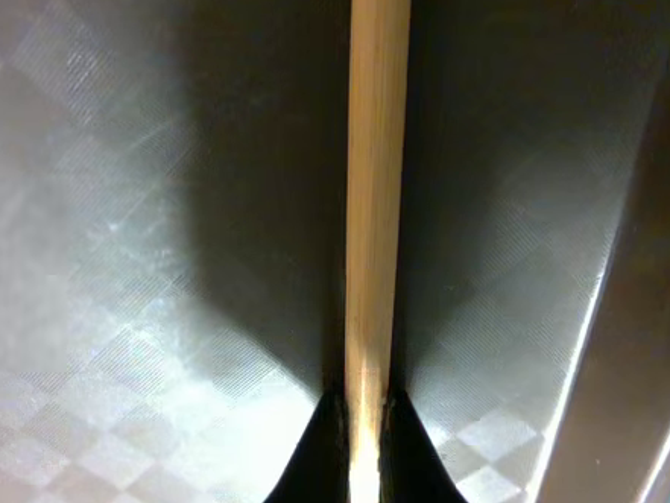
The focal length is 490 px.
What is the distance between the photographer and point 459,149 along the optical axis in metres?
0.075

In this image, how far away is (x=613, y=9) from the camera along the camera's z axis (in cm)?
6.6

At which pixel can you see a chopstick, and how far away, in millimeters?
[377, 181], 75 millimeters

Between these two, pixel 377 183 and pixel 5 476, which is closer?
pixel 377 183

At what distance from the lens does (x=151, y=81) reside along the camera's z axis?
0.235 feet

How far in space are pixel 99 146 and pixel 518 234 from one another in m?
0.068

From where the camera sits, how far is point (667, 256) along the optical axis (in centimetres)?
8.2

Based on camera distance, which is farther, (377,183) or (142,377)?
(142,377)

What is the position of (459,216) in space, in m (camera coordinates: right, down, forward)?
(0.020, -0.006, 0.080)

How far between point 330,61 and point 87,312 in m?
0.061

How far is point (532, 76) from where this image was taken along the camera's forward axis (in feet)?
0.231

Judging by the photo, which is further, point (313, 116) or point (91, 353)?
point (91, 353)

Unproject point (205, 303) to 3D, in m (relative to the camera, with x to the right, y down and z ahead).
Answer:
(-0.023, 0.009, 0.088)

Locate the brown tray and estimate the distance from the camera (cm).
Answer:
[101,211], 8.1 cm

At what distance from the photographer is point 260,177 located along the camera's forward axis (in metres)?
0.078

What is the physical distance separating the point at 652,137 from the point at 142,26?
7.7 cm

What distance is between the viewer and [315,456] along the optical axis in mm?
68

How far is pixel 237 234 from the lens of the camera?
0.082 metres

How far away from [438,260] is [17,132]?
69mm
